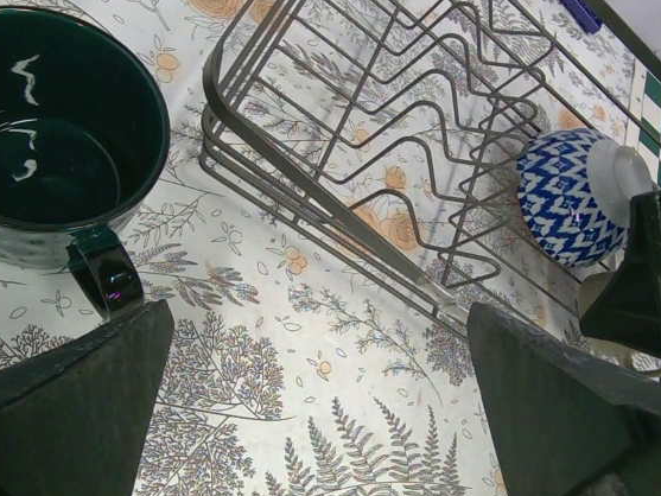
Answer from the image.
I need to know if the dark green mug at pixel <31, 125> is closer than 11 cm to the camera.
no
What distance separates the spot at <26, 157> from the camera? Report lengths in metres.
I'd estimate 0.250 m.
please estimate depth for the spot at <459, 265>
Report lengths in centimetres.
38.2 cm.
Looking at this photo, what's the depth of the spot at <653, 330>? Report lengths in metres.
The spot at <653, 330> sits about 0.328 m away.
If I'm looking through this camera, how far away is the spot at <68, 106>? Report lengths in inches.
It's 9.5 in away.
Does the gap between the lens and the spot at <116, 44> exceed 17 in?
no
